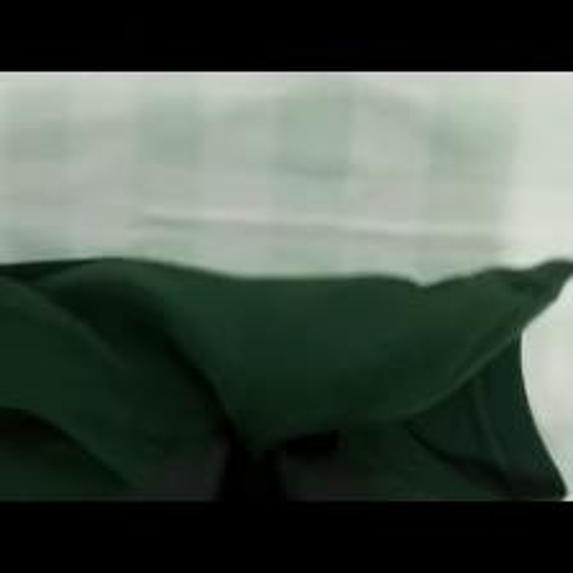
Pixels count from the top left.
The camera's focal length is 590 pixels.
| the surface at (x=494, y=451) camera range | 30.5 cm |
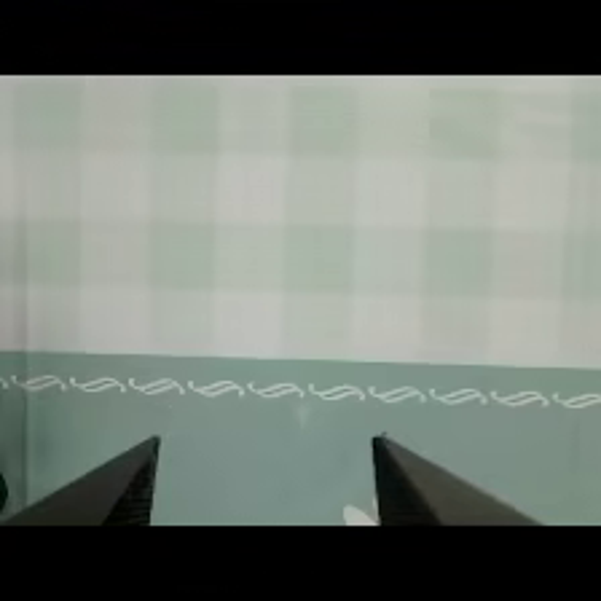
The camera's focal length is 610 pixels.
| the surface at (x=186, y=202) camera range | 36.5 cm |
